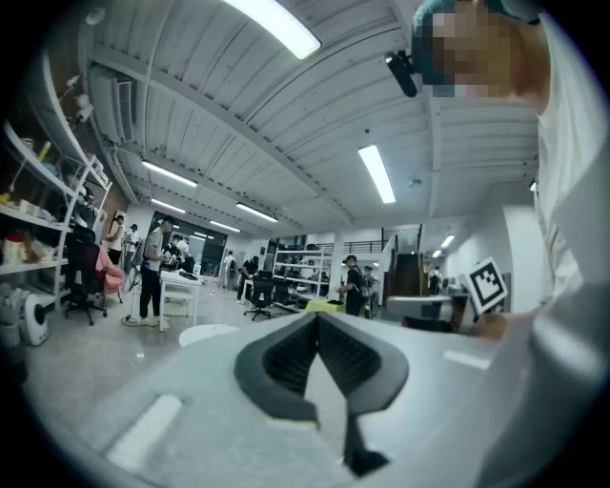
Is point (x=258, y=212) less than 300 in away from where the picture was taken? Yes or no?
Yes

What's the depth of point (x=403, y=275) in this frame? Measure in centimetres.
Roughly 629 cm.

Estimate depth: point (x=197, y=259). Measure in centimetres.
About 463 cm from the camera.

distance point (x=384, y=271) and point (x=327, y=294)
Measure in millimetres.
Approximately 2767 mm.

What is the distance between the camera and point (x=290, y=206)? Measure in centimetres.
About 375 cm.

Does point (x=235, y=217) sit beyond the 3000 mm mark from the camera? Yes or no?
Yes

